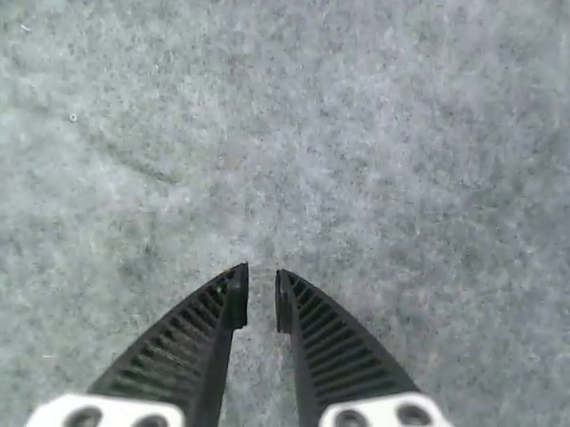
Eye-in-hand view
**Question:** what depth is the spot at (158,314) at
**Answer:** 5.5 inches

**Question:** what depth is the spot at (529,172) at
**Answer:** 6.0 inches

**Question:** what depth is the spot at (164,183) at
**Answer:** 5.8 inches

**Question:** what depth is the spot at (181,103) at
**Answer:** 5.9 inches

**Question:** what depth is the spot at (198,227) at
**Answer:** 5.7 inches

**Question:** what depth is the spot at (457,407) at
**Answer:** 5.5 inches

